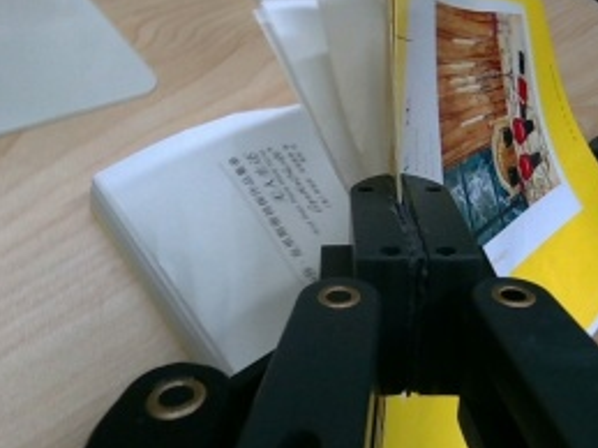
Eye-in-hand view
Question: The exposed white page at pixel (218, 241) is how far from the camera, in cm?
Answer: 18.7cm

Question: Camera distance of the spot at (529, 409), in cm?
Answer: 5.5cm

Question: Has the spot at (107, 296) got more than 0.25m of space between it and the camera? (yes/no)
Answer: no

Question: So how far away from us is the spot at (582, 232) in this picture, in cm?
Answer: 21.8cm

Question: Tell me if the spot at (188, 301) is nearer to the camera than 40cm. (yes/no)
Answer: yes

